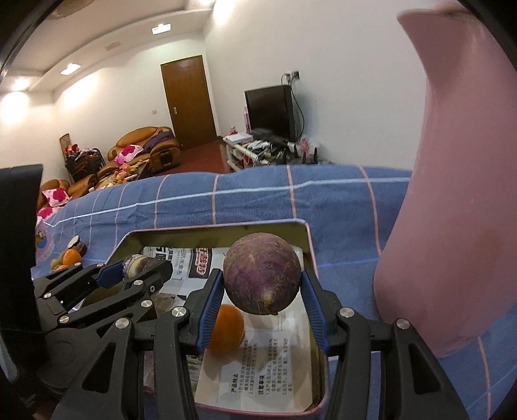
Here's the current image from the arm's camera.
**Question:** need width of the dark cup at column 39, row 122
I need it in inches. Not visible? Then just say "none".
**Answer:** none

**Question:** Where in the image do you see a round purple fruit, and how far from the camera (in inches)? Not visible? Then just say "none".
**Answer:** column 262, row 273, 3.8 inches

